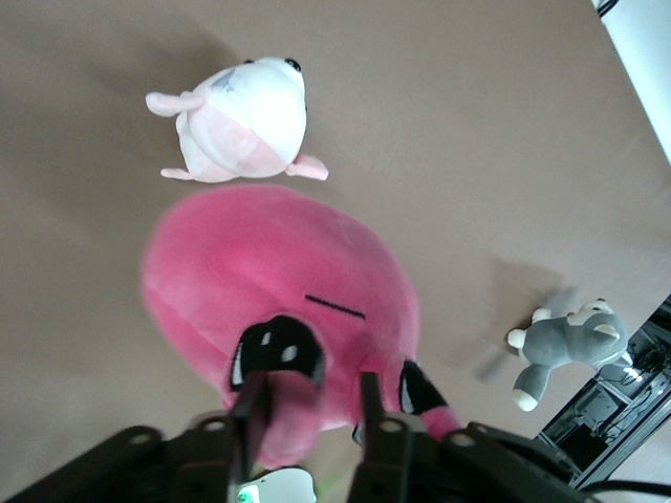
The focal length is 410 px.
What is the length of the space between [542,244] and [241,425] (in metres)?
0.779

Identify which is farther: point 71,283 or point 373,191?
point 373,191

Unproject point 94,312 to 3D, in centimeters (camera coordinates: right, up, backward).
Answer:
(-31.0, -7.2, -51.2)

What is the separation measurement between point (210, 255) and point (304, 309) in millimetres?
54

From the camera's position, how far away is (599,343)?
0.751m

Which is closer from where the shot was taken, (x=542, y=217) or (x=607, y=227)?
(x=542, y=217)

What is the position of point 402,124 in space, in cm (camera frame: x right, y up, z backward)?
(8.7, 18.2, -55.9)

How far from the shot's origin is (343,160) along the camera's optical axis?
54.9 cm

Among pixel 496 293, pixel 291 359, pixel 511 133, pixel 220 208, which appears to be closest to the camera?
pixel 291 359

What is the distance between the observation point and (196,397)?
625 millimetres

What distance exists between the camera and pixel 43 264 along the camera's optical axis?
0.467m

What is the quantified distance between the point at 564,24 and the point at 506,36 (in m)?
0.103

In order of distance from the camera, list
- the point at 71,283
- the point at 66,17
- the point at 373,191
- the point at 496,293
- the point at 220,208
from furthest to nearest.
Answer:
the point at 496,293 > the point at 373,191 > the point at 71,283 > the point at 66,17 > the point at 220,208

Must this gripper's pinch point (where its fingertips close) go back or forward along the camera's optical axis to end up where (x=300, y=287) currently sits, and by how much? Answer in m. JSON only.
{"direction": "forward", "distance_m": 0.032}

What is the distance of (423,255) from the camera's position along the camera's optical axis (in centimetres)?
67.6

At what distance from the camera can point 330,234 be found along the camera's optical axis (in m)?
0.211

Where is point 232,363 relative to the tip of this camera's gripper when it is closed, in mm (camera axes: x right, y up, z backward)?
(-37, 15, -15)

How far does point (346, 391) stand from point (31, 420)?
0.570 meters

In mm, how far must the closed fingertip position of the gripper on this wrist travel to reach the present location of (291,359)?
22

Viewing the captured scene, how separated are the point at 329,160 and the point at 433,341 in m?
0.420

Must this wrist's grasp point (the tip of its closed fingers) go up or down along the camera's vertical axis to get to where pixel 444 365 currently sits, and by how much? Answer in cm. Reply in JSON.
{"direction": "down", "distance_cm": 15.9}

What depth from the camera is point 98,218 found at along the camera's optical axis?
1.533 ft

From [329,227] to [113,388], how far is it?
0.510 m

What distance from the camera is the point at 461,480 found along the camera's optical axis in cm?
10.1

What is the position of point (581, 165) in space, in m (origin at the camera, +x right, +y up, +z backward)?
(0.433, 0.163, -0.720)

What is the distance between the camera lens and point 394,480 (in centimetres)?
8.8
